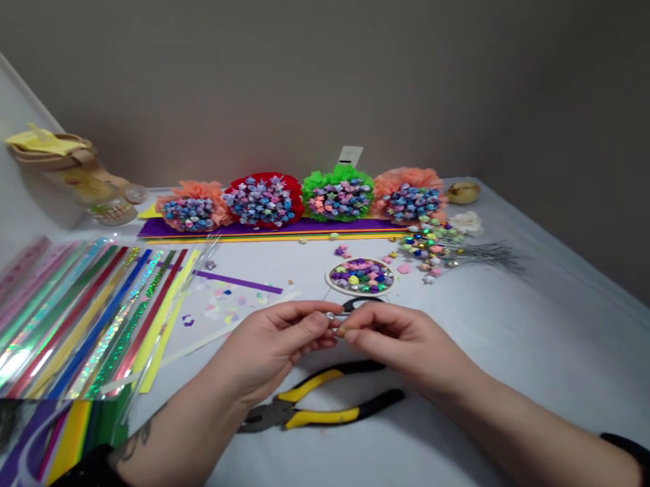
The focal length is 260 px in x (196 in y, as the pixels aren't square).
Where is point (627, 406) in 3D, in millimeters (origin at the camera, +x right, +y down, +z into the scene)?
(280, 203, 290)

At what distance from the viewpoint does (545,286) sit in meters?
0.399

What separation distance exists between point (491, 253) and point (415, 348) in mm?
302

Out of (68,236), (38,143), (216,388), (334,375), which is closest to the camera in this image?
(216,388)

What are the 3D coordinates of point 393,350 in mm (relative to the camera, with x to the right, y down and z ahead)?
(48, 103, 201)

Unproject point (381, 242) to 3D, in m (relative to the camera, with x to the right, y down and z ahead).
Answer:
(0.087, -0.003, 0.434)

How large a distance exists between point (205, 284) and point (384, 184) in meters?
0.337

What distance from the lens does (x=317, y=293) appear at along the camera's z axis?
353 mm

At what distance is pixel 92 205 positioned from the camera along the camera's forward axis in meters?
0.386

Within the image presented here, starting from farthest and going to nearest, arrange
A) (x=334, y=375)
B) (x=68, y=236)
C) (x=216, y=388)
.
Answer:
(x=68, y=236) → (x=334, y=375) → (x=216, y=388)

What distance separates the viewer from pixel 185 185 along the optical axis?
0.377m

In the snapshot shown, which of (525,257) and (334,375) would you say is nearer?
(334,375)

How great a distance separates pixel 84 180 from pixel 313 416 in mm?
477

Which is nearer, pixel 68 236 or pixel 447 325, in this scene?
pixel 447 325

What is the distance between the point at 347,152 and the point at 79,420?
59.5 centimetres

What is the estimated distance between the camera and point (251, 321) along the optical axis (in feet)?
0.760

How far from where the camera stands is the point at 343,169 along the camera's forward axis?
419mm

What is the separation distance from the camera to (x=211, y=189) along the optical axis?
382 millimetres

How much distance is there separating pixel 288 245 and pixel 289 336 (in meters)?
0.223

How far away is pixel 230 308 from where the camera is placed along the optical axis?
328 mm

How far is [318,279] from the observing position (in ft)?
1.217

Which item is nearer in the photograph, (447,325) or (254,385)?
(254,385)

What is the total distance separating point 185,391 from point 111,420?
121 millimetres
